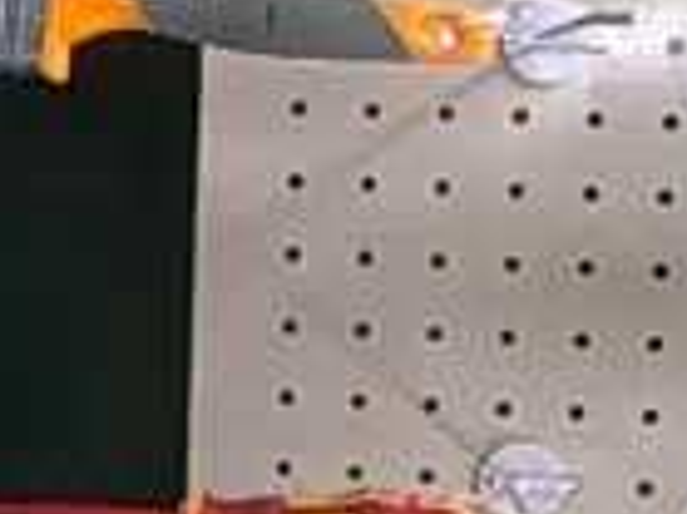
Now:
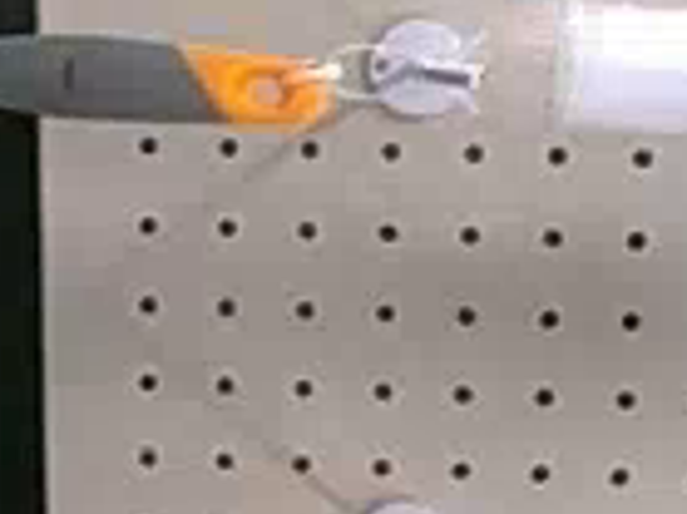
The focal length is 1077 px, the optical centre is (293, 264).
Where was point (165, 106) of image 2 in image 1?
[356, 46]
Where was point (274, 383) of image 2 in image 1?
[408, 328]
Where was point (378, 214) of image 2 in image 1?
[507, 173]
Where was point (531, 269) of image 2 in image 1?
[646, 225]
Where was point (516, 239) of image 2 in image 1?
[633, 198]
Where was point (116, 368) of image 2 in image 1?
[261, 312]
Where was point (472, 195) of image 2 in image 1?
[593, 157]
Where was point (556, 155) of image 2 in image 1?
[669, 122]
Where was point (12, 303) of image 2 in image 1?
[158, 257]
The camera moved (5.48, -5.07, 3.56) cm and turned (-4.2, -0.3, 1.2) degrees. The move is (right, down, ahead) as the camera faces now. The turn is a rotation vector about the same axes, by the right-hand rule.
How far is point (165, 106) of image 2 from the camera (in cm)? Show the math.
In image 1: (356, 46)
Lens distortion: small
Corrected for the turn = (356, 46) rotated by (4.2, 0.3, -1.2) degrees = (357, -39)
Parallax in x = 357 - 165 = 192 px
Pixels from centre = 357 - 293 = 64 px
Depth = (focal length · move right - pixels from centre · move ahead) / parallax = (1077 · 5.48 - 64 · 3.56) / 192 = (5901.96 - 227.84) / 192 = 5674.12 / 192 = 29.6 cm
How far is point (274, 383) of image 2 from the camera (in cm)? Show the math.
In image 1: (408, 328)
Lens distortion: small
Corrected for the turn = (408, 328) rotated by (4.2, 0.3, -1.2) degrees = (414, 247)
Parallax in x = 414 - 274 = 140 px
Pixels from centre = 414 - 293 = 121 px
Depth = (focal length · move right - pixels from centre · move ahead) / parallax = (1077 · 5.48 - 121 · 3.56) / 140 = (5901.96 - 430.76) / 140 = 5471.2 / 140 = 39.1 cm
